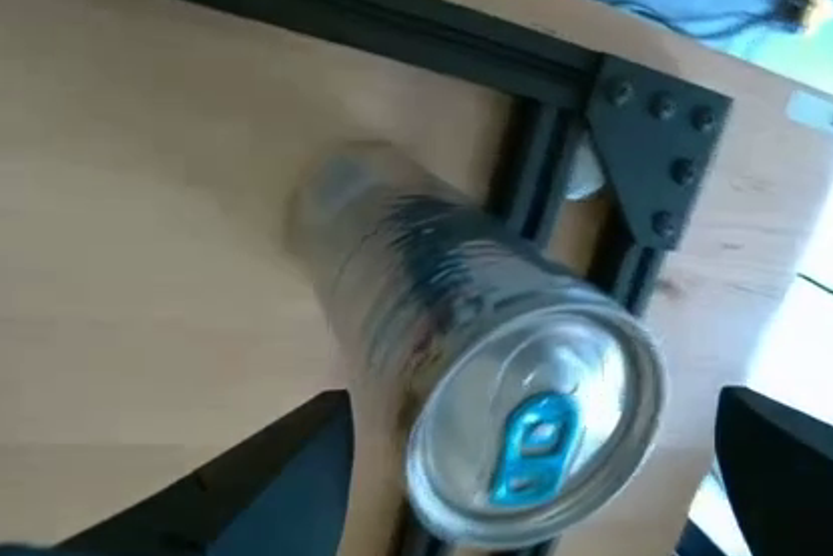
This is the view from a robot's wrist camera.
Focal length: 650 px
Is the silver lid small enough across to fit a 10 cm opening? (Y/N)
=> Y.
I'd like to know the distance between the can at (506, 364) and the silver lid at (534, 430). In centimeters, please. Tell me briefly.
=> The distance is about 1.4 cm.
